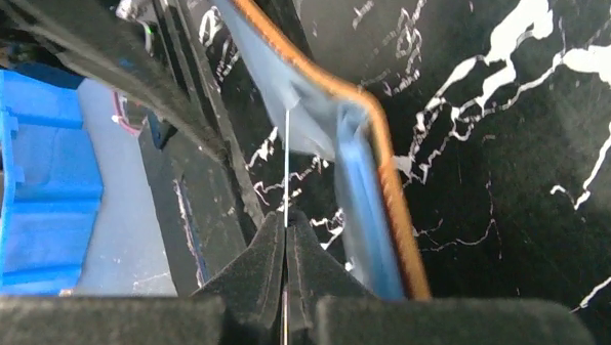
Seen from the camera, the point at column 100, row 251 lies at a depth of 57.7 cm.
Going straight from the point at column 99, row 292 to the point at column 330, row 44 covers 48.7 cm.
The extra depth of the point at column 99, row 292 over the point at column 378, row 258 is 45.1 cm.
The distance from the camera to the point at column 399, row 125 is 20.6 cm.
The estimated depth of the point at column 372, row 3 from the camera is 22.0 cm.
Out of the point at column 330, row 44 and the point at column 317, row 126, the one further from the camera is the point at column 330, row 44.
